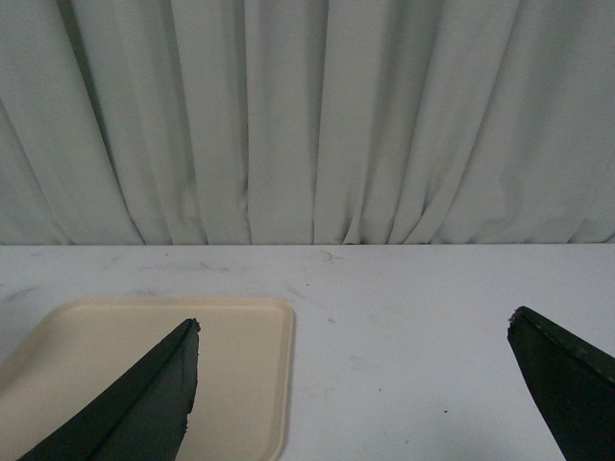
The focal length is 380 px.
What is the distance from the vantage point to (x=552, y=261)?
0.57 m

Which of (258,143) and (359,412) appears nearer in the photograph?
(359,412)

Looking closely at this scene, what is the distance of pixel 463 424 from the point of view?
0.34m

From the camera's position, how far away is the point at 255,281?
1.752ft

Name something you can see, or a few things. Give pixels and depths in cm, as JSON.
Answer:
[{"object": "pale grey pleated curtain", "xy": [317, 116], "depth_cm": 49.0}]

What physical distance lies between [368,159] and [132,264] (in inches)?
14.96

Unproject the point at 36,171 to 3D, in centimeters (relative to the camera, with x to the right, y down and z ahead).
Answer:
(-37.7, -8.9, 52.6)

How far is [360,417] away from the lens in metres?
0.35

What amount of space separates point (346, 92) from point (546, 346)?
0.42m

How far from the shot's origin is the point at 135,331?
45.3 cm

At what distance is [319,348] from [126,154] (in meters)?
0.36

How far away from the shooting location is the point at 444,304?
0.49 meters

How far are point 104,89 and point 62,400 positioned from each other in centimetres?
35.8

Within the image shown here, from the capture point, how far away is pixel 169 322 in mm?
467

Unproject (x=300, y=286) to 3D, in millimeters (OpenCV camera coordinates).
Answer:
(-11, 71, 524)

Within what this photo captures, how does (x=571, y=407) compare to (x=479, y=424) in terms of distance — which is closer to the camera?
(x=571, y=407)

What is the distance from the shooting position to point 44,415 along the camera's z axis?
1.168 ft

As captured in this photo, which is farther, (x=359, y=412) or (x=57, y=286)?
(x=57, y=286)
